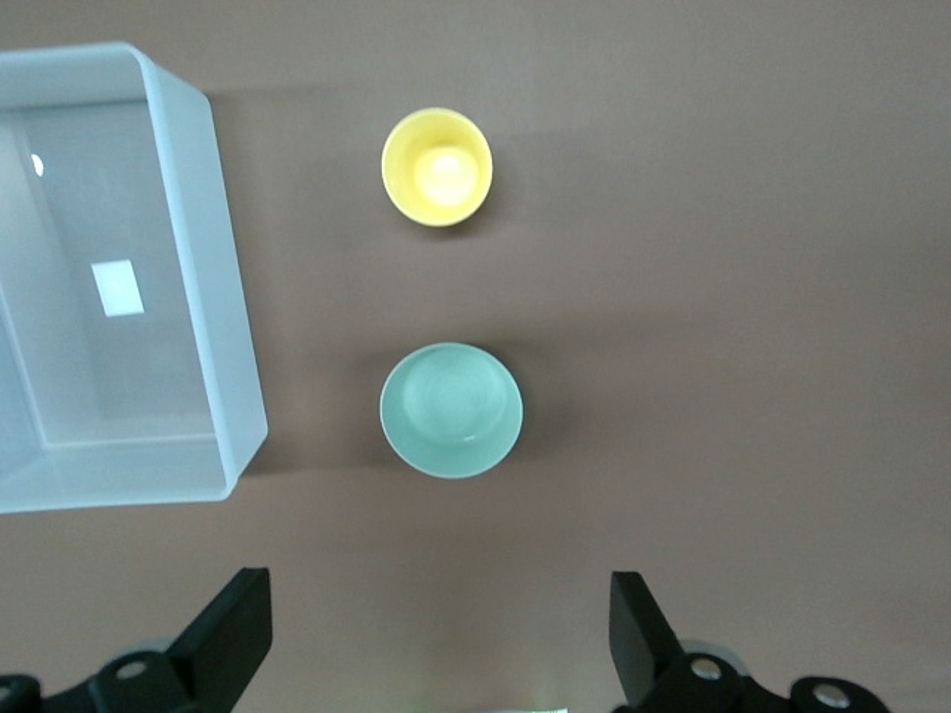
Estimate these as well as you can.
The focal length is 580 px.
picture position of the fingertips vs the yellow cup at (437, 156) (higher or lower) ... lower
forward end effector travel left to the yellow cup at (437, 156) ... 31.8 centimetres
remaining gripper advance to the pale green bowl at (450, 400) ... 36.4 centimetres
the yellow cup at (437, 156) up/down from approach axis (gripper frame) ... up 20.1 centimetres
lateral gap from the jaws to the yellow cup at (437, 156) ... left 2.5 centimetres
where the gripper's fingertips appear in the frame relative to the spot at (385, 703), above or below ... above
